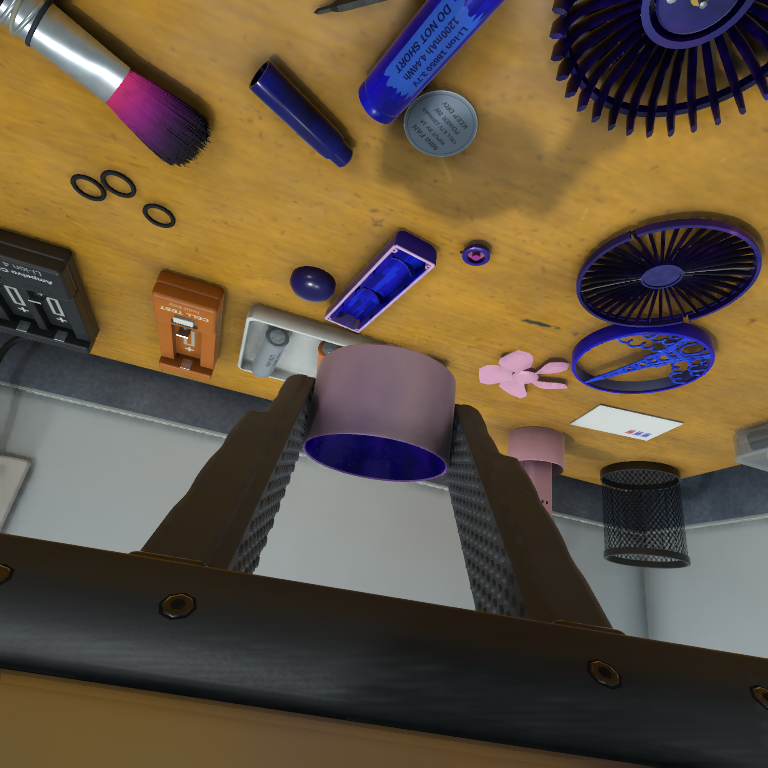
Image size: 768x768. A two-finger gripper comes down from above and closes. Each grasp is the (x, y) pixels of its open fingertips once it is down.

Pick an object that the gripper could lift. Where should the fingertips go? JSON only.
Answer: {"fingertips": [[285, 134], [333, 88]]}

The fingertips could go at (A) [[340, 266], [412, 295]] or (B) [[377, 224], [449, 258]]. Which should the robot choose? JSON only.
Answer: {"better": "A", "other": "off_balance"}

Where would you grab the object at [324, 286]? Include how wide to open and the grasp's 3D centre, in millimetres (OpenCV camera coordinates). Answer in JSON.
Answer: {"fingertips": [[340, 266], [409, 298]], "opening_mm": 51, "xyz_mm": [-5, -64, 321]}

